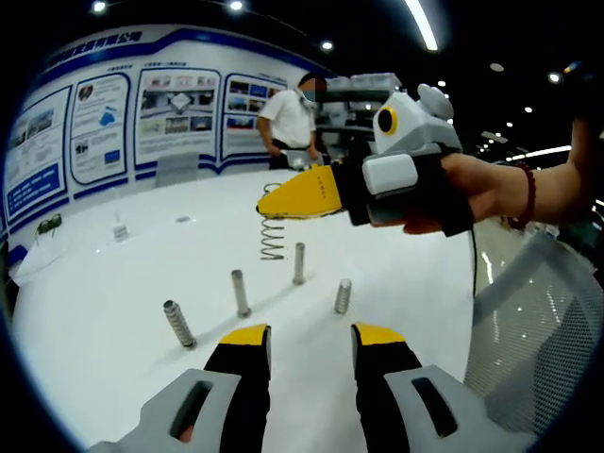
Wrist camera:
### Which of point (247,334) and point (176,161) is at the greater distance from the camera?
point (176,161)

### Distance from camera: which is greater, point (203,183) or point (378,300)?
point (203,183)

### Tell me if point (378,86) is farther away than point (315,230). True or false?
True

### How far is point (442,308) from me, looking through this camera? In inches, please.
8.5

